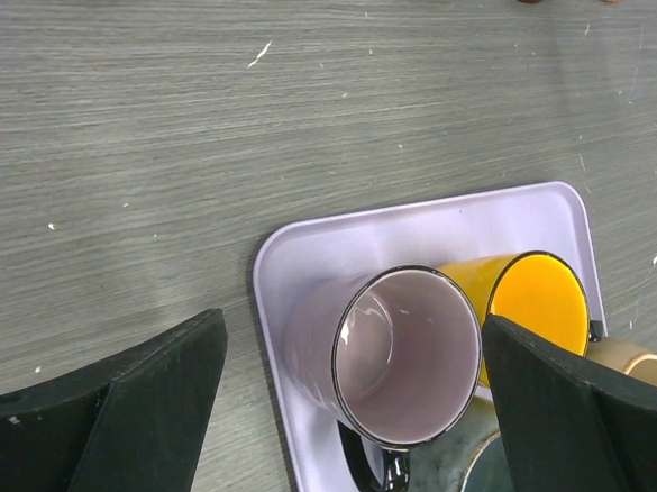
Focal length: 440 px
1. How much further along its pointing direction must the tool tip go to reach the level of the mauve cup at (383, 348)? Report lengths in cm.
Around 6.6 centimetres to go.
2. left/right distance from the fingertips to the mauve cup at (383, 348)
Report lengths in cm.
1.8 centimetres right.
